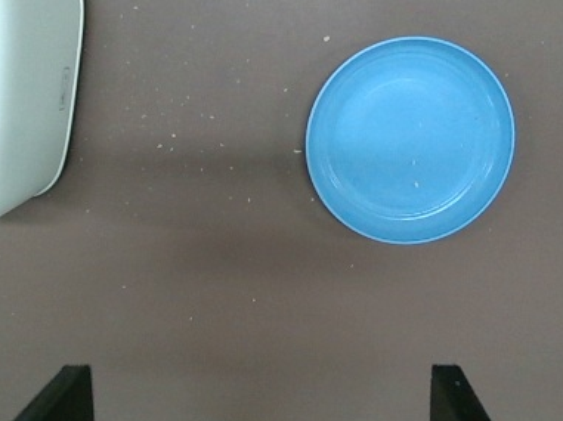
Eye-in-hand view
Answer left or right: which side of the blue plate at (411, 124) is the hand on in the photo?
Answer:
left
gripper goes 0.2 meters forward, fingertips short of the blue plate at (411, 124)? True or false?
Answer:
true
